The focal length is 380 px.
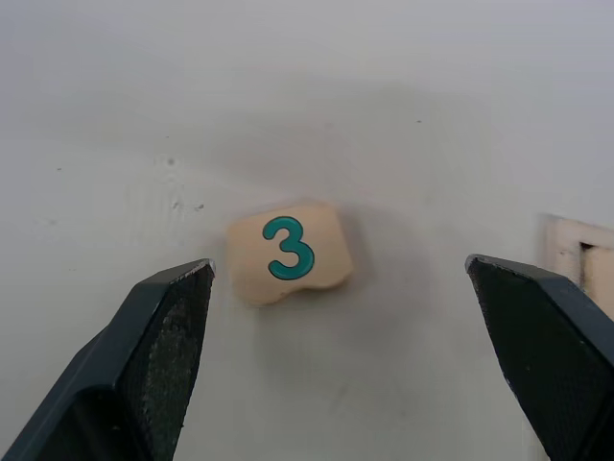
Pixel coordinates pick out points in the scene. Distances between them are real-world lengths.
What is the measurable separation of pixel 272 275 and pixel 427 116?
0.089 meters

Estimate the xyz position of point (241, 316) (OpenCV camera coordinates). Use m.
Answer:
(-0.020, 0.026, 0.114)

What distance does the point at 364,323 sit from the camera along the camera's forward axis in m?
0.114

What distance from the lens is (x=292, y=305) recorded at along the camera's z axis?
11.6 cm

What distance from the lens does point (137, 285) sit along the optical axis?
74 millimetres

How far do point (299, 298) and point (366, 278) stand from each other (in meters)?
0.022

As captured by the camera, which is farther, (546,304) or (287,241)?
(287,241)

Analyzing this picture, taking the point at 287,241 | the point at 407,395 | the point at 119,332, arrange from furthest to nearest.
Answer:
1. the point at 287,241
2. the point at 407,395
3. the point at 119,332

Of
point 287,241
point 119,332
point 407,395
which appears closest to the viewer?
point 119,332

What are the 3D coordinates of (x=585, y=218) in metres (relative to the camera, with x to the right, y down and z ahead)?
(0.100, -0.004, 0.133)

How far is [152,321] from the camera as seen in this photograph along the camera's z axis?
6.5 cm

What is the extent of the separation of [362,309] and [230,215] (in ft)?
0.174

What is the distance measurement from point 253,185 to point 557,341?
3.89 inches

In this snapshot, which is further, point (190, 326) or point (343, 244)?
point (343, 244)

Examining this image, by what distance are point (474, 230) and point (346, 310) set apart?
0.176 feet

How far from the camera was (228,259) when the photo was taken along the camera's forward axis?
0.119 meters

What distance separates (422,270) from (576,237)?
0.057 metres

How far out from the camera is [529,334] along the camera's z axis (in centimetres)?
7.4

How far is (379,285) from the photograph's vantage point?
0.120 metres

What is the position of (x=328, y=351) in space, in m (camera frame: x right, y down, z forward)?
(0.006, 0.035, 0.111)

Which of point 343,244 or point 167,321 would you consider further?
point 343,244

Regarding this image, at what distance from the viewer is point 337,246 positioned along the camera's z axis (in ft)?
0.408

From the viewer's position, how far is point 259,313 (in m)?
0.115
